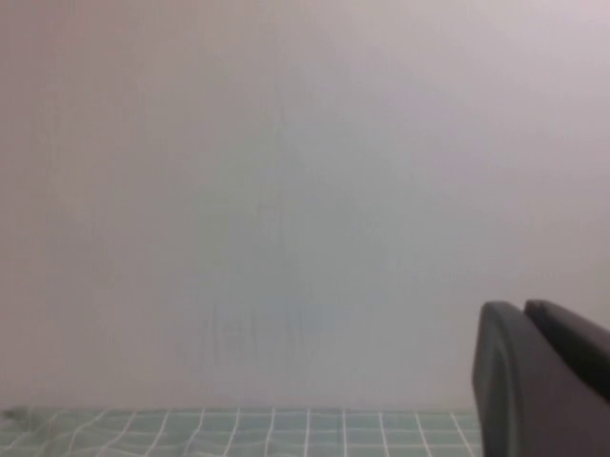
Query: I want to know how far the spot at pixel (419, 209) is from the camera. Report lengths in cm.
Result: around 75.6 centimeters
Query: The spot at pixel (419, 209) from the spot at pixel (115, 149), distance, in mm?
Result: around 409 millimeters
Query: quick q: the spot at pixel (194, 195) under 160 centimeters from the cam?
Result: yep
